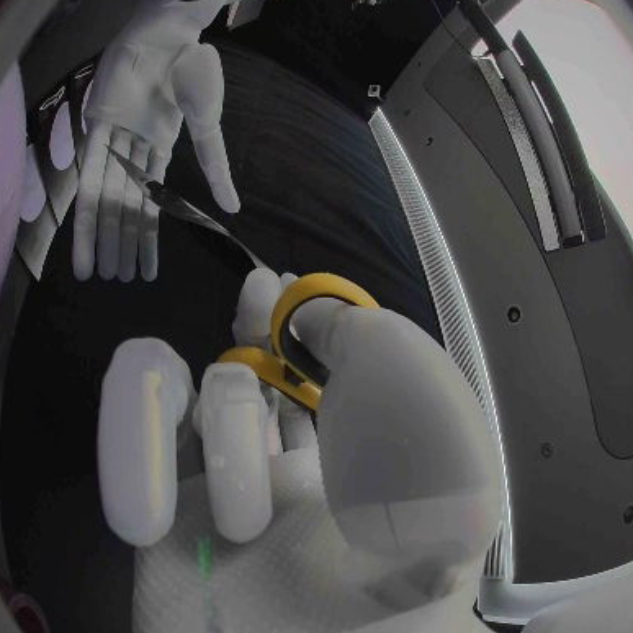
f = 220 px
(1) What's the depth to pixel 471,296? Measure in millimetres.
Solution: 1159
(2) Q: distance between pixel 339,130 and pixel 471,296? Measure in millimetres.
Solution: 1539
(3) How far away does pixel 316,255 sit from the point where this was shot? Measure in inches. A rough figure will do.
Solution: 37
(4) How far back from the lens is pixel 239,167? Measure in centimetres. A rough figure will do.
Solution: 90
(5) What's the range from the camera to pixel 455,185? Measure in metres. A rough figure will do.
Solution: 1.32
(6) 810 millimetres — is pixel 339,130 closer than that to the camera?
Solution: No.
